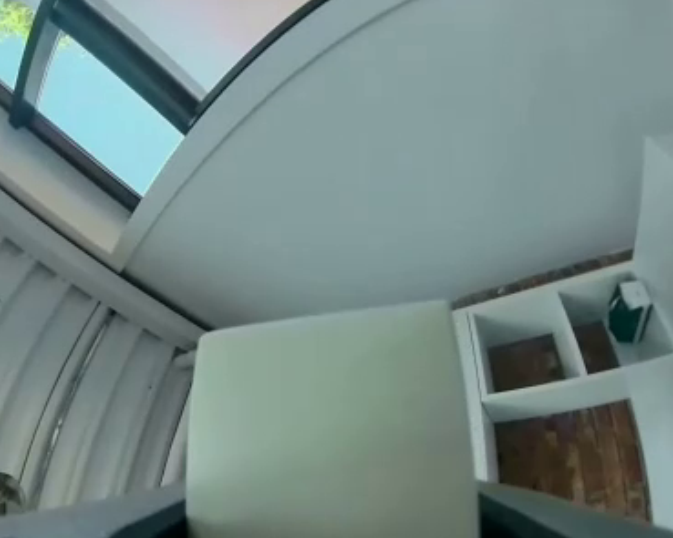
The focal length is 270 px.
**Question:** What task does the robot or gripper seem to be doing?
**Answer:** Unclear, no task is evident

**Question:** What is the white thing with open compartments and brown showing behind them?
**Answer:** It looks like an open shelving unit.

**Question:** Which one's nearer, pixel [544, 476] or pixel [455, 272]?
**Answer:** pixel [544, 476]

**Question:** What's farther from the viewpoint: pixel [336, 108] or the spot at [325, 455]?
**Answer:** pixel [336, 108]

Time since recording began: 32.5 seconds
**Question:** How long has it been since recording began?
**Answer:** It has been 32.5 seconds since recording began.

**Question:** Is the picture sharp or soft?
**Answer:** The picture is rather soft, with little fine detail.

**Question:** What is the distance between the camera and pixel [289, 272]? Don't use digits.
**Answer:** one hundred thirty-two centimetres

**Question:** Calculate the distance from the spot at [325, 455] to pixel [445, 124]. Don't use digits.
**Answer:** ninety-six centimetres

